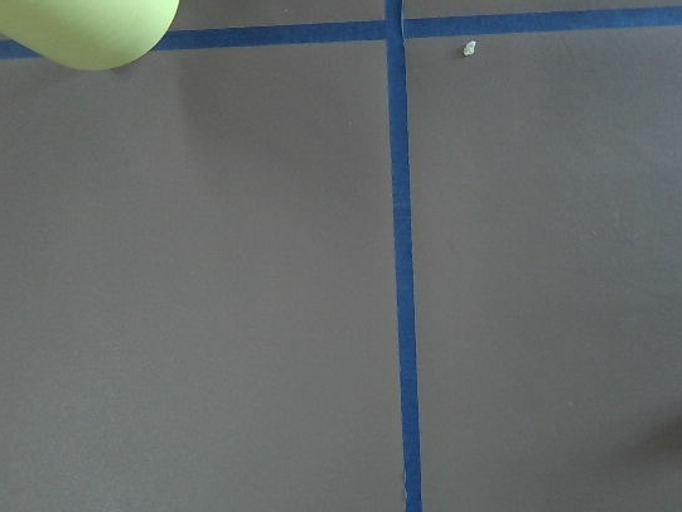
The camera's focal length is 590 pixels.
distance camera the spot at pixel (228, 493)
Use millimeters.
350
Quick one: depth of the spot at pixel (459, 115) (millimeters)?
312
Estimate how far the spot at pixel (73, 377) lies from the spot at pixel (362, 61) in the physical scene. Use millimeters.
241
